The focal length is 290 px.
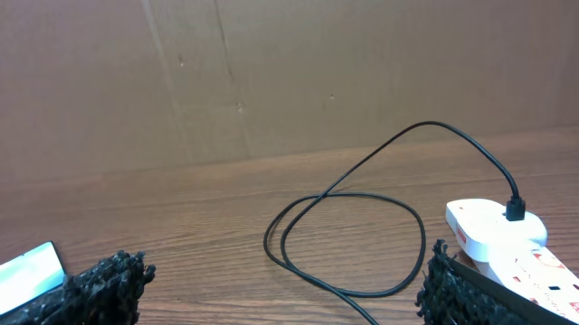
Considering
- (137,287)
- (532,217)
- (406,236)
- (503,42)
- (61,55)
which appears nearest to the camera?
(137,287)

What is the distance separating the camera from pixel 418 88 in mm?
562

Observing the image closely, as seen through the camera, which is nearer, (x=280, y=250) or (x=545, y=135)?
(x=280, y=250)

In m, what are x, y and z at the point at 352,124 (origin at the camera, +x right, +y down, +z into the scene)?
(0.135, -0.077, 0.606)

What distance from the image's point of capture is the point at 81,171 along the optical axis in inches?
28.85

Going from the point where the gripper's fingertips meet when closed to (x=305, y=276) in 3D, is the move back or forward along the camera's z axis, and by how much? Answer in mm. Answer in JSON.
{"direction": "forward", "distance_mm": 226}

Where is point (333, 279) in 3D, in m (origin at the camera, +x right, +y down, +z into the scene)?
(0.051, 0.129, 0.319)

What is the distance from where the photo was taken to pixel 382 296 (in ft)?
0.949

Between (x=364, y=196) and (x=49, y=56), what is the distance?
0.701 metres

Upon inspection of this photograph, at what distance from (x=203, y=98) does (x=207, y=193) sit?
0.684 ft

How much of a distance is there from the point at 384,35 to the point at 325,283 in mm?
444

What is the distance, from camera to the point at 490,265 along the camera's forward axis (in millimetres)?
269

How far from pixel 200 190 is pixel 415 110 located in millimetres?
449

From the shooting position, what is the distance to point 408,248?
34.0 centimetres

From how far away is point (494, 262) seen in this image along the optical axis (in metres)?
0.270

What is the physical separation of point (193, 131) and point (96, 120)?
23.0 cm

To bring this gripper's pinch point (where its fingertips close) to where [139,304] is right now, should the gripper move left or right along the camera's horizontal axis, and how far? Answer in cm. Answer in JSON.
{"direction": "left", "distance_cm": 16.7}

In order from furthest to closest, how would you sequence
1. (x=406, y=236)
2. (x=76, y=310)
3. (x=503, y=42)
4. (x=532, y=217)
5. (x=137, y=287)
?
(x=503, y=42), (x=406, y=236), (x=532, y=217), (x=137, y=287), (x=76, y=310)

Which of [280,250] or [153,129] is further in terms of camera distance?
[153,129]

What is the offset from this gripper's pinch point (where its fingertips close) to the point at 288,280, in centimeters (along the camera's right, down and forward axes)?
(0.2, 9.9, 23.4)

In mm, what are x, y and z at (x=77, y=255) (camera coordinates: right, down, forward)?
(-313, 142, 435)

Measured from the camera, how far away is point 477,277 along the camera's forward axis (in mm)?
75

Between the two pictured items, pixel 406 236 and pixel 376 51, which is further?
pixel 376 51

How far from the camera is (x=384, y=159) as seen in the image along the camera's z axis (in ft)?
1.802

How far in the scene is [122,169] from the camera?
0.716 metres

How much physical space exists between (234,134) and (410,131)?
36.9cm

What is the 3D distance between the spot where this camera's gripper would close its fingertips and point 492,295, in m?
0.055
